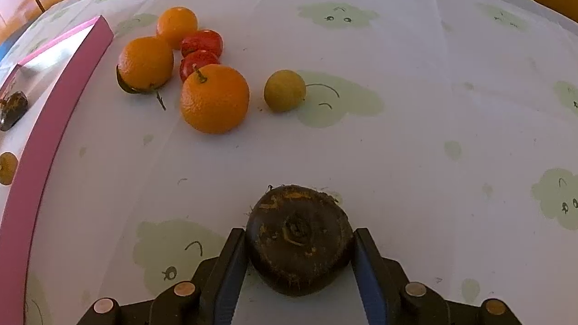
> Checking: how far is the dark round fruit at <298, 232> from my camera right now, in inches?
4.1 inches.
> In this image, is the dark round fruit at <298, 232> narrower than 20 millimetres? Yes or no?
No.
